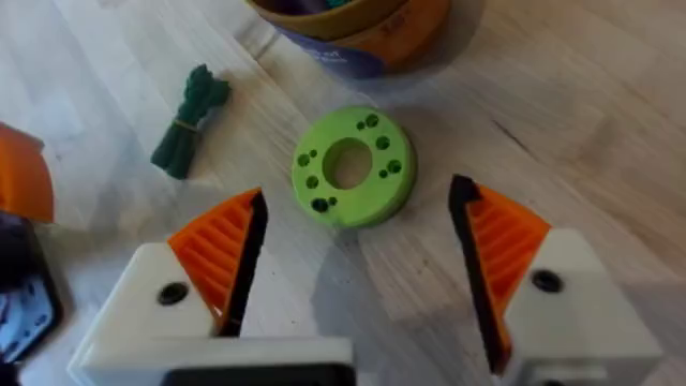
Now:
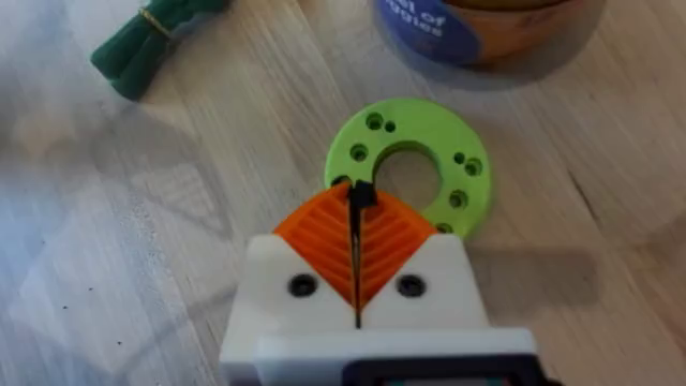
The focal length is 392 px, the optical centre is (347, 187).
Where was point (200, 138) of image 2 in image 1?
[228, 190]
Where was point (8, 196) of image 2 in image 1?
[124, 267]
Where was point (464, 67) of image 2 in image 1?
[392, 74]
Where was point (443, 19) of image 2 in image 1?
[336, 51]
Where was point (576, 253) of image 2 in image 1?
[517, 182]
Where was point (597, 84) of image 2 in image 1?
[499, 47]
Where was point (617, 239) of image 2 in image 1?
[550, 160]
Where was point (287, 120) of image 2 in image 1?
[280, 157]
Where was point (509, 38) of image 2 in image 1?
[393, 43]
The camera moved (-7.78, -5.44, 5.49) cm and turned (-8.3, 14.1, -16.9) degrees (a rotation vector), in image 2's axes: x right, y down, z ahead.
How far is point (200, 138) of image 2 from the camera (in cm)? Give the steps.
Same point in image 1: (228, 190)
Lens distortion: small
Without the rotation = (228, 190) rotated by (8.3, -14.1, 16.9) degrees = (124, 75)
Shift in x = 124 - 200 = -76 px
Pixels from centre = 124 - 347 = -223 px
Depth = (focal length * move right - pixels from centre * move ahead) / shift = (392 * (-7.78) - (-223) * 5.49) / (-76) = (-3049.76 - (-1224.27)) / (-76) = -1825.49 / (-76) = 24.0 cm
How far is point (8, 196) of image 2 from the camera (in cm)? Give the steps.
Same point in image 1: (124, 267)
Lens distortion: small
Without the rotation = (124, 267) rotated by (8.3, -14.1, 16.9) degrees = (-33, 123)
Shift in y = 123 - 196 = -73 px
Pixels from centre = 123 - 187 = -64 px
Depth = (focal length * move down - pixels from centre * move ahead) / shift = (392 * (-5.44) - (-64) * 5.49) / (-73) = (-2132.48 - (-351.36)) / (-73) = -1781.12 / (-73) = 24.4 cm
